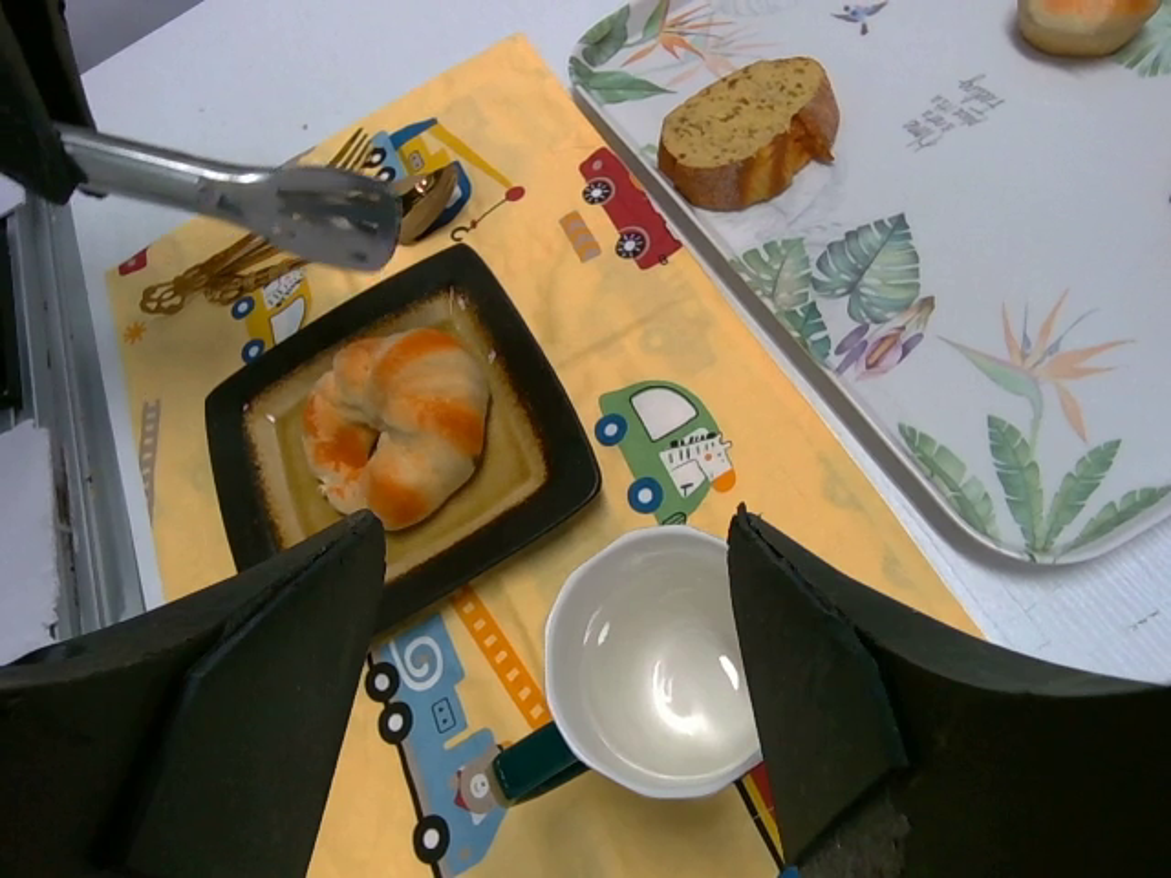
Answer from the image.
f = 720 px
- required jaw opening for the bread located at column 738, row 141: 105mm.
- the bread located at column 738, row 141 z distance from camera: 409mm.
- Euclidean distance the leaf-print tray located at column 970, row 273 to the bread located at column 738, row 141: 147mm.
